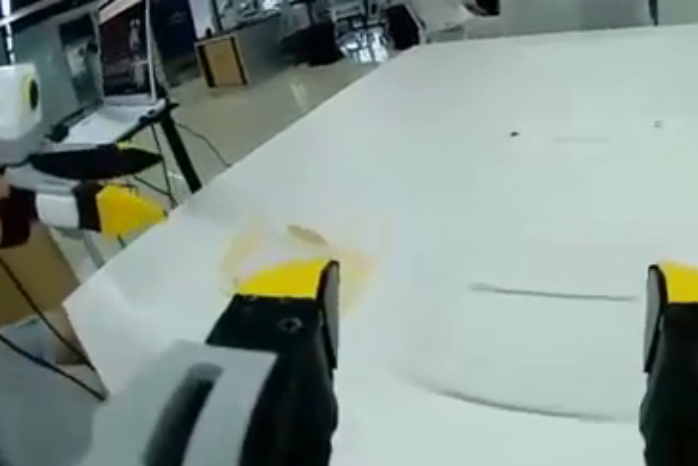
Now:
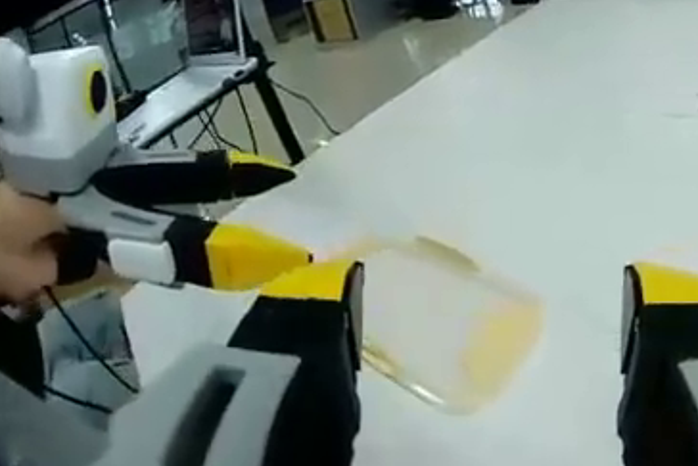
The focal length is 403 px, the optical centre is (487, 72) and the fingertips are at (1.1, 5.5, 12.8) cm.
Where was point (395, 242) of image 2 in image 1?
[277, 234]
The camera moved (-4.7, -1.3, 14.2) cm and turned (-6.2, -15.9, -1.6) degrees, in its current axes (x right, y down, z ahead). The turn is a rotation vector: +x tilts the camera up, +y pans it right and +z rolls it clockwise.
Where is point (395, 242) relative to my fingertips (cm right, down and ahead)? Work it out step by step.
In image 1: (277, 234)
Lens distortion: too large to triangulate
Depth by eye ≈ 33.8 cm
Right of the camera ≈ -8.4 cm
Down from the camera ≈ 15.5 cm
From the fingertips = (right, down, depth) − fingertips = (-8.4, 15.5, 33.8) − (1.1, 5.5, 12.8) = (-9.5, 10.0, 21.0) cm
Would closing now pinch that exact spot? no
